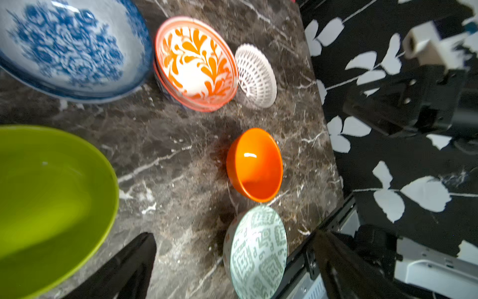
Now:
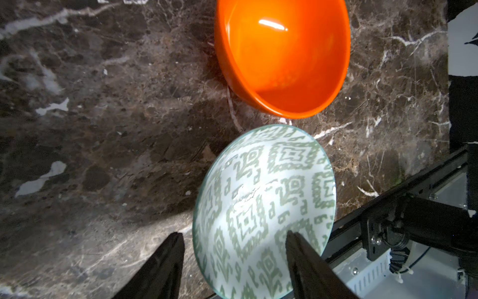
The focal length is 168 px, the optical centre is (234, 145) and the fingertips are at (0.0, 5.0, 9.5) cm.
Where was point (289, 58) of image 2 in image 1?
[257, 167]
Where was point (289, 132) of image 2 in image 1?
[262, 208]
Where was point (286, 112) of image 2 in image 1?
[260, 199]
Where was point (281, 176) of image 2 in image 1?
[258, 229]
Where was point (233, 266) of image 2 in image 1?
[242, 288]
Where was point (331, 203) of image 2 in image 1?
[285, 242]
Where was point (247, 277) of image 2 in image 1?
[250, 292]
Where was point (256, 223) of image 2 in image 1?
[247, 262]
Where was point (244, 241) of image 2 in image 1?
[243, 274]
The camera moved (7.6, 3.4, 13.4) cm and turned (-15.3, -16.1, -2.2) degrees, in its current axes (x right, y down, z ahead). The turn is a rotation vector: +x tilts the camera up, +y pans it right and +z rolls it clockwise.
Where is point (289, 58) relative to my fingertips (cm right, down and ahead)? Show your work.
In image 1: (257, 167)
Lens distortion: small, but non-square pixels can throw off triangulation
Depth ≈ 16.1 cm
Right of the camera ≈ 5.3 cm
Down from the camera ≈ -7.8 cm
From the fingertips = (right, down, depth) − fingertips = (5.3, -7.8, 16.1) − (0.0, 5.0, 9.5) = (5.3, -12.8, 6.6) cm
Between the fingers? no
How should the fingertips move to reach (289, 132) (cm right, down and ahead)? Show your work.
In image 1: (262, 208)
Lens distortion: small, but non-square pixels can throw off triangulation
Depth ≈ 12.2 cm
Right of the camera = (x − centre x) × depth ÷ focal length = (289 − 234) × 12.2 ÷ 168 = 4.0 cm
Down from the camera = (y − centre y) × depth ÷ focal length = (132 − 145) × 12.2 ÷ 168 = -0.9 cm
From the fingertips = (right, down, depth) − fingertips = (4.0, -0.9, 12.2) − (0.0, 5.0, 9.5) = (4.0, -5.9, 2.7) cm
Between the fingers? no
